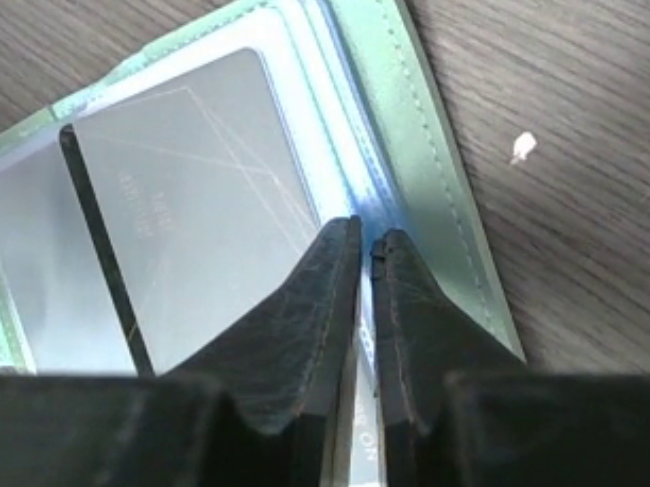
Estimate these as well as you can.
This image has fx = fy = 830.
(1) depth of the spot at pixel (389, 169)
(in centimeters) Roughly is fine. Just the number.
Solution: 15
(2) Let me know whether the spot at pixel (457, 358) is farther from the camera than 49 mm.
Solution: yes
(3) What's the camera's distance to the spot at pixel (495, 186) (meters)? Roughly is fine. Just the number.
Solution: 0.14
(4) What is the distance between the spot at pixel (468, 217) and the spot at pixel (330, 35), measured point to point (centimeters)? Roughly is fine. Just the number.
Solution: 4
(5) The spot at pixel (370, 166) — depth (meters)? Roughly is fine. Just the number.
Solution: 0.15
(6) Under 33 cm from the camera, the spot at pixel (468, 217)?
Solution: yes
